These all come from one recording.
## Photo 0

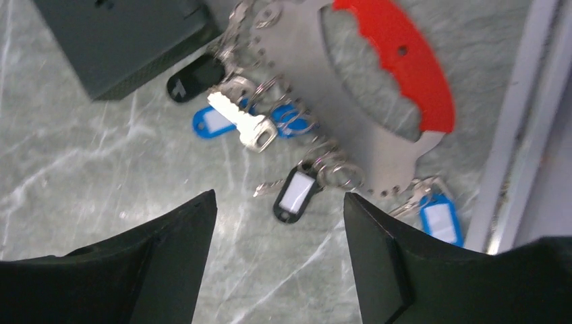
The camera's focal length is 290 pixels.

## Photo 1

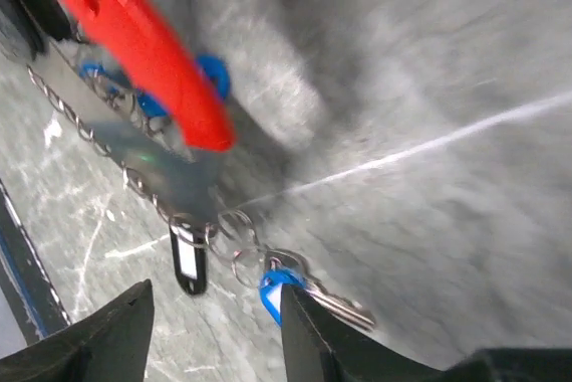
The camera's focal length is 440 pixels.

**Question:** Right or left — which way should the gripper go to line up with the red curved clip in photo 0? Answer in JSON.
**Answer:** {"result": "right"}

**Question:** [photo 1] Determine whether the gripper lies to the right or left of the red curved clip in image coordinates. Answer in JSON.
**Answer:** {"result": "right"}

